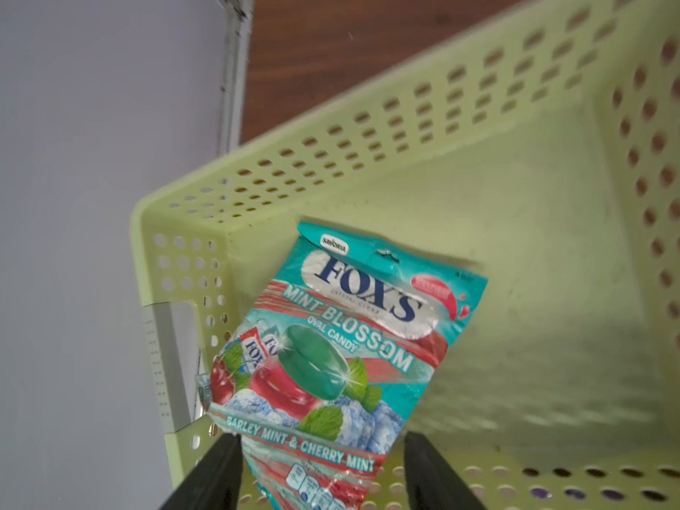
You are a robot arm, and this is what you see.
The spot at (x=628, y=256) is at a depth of 17cm.
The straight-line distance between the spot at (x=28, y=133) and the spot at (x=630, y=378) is 38cm.
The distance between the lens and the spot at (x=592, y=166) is 18cm.
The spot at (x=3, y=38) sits 15cm from the camera.
